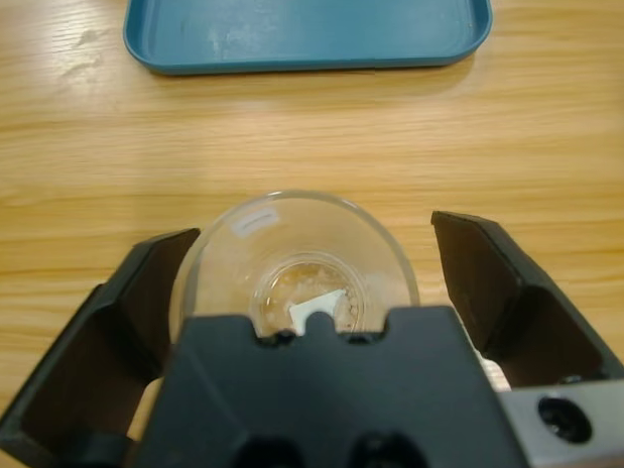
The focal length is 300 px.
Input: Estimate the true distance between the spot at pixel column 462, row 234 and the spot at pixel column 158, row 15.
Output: Approximately 24.9 cm.
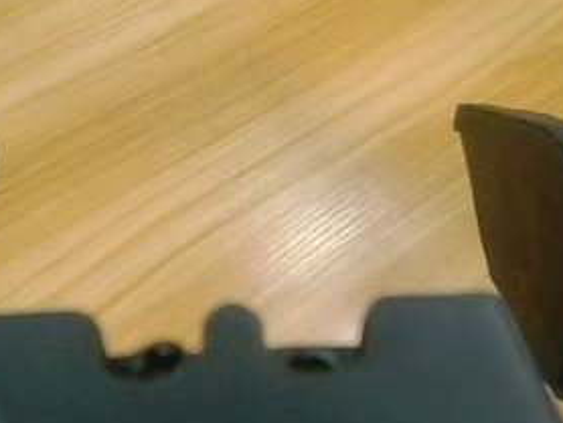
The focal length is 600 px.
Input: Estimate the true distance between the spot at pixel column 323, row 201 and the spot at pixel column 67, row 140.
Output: Approximately 14.6 cm.
